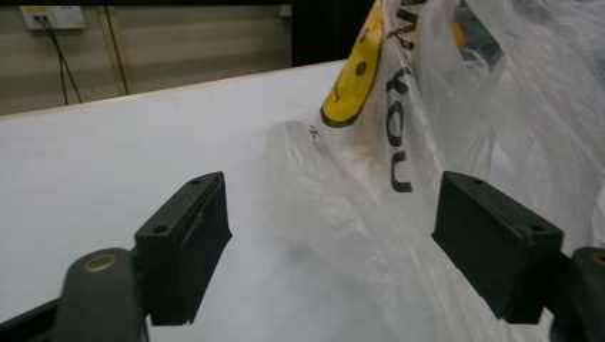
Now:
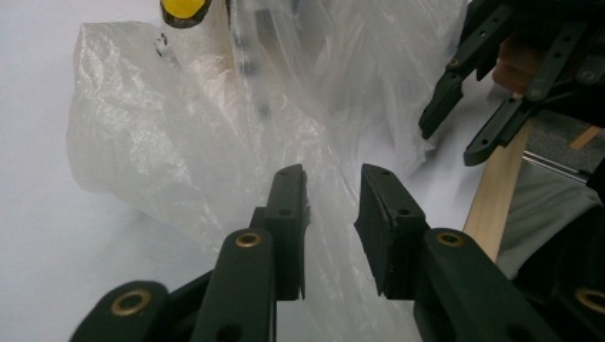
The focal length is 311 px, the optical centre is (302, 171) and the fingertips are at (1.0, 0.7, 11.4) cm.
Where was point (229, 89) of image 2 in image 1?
[372, 172]
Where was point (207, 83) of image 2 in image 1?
[355, 167]
